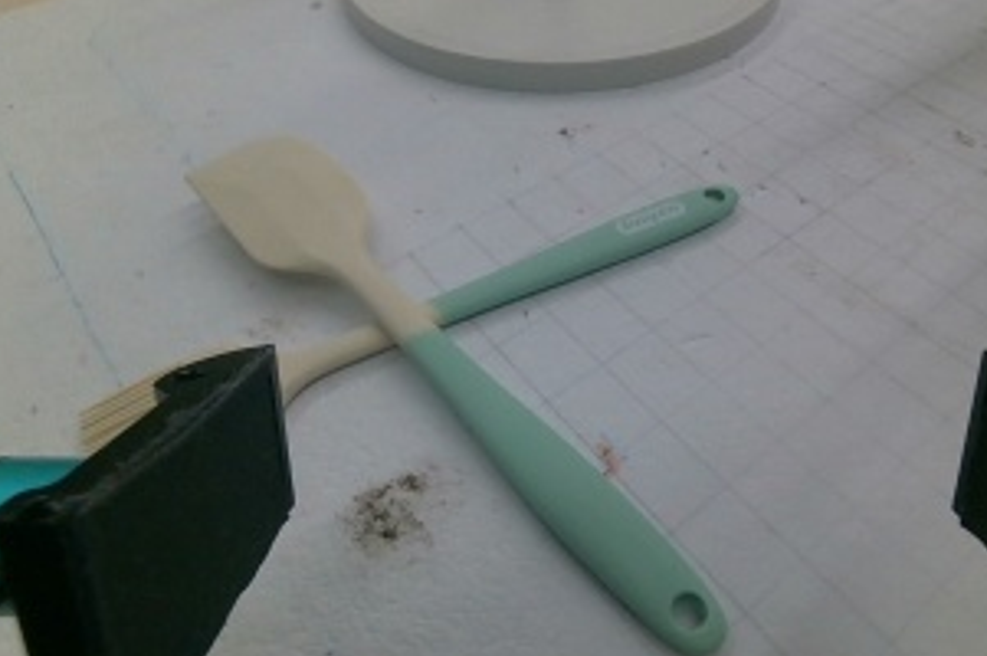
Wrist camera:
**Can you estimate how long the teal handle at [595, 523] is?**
about 10.6 cm

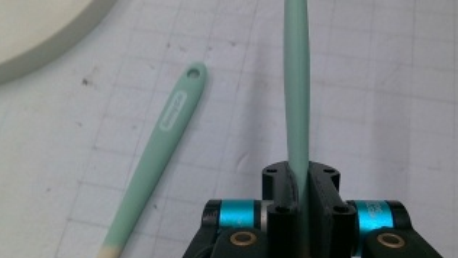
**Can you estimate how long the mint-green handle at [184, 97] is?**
about 10.6 cm

